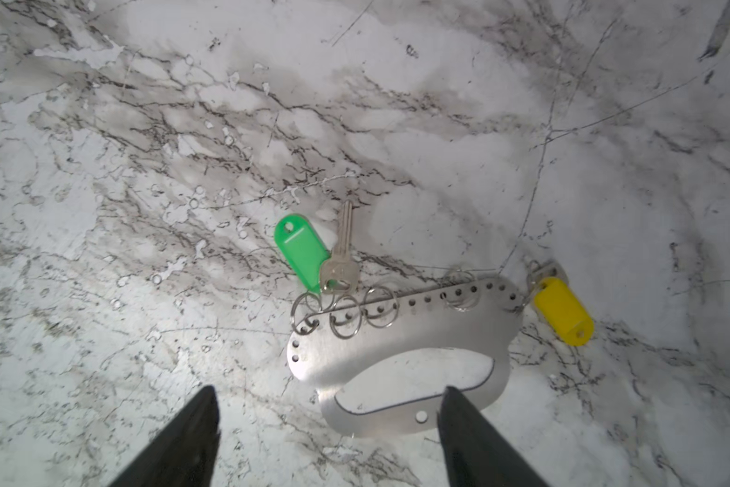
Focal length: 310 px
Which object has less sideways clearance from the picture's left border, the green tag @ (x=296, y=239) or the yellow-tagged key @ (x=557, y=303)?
the green tag
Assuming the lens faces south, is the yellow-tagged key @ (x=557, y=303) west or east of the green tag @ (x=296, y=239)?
west
